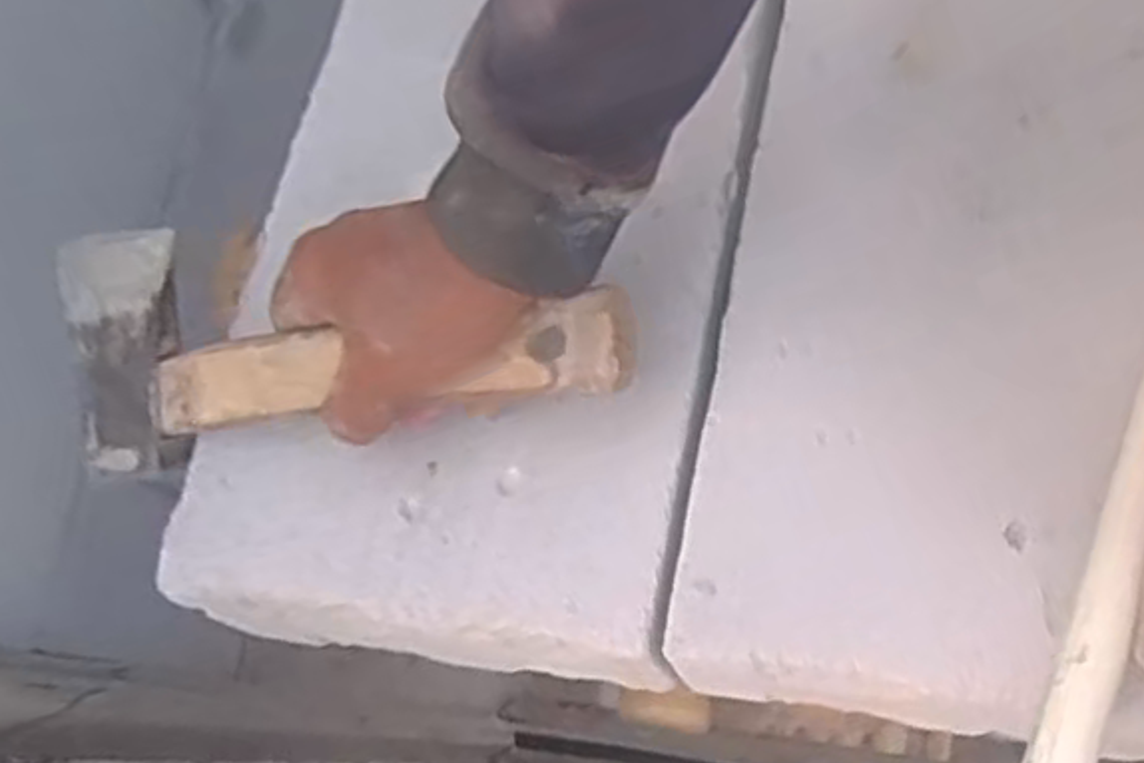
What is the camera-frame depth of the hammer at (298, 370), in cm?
46.6
